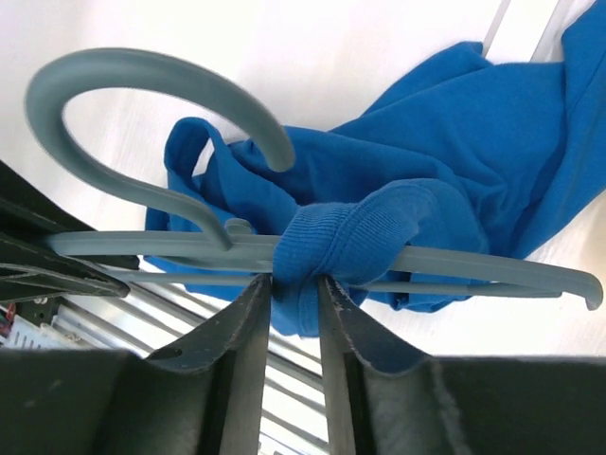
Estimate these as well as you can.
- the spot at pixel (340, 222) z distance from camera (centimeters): 13.9
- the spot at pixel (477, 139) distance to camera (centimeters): 25.3
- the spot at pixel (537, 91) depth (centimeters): 24.6
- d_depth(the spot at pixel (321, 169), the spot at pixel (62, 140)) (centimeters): 19.9
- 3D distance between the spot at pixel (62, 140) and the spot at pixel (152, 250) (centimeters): 7.1
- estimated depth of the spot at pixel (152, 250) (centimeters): 14.6
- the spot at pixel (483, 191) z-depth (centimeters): 24.9
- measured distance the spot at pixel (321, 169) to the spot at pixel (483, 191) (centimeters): 11.4
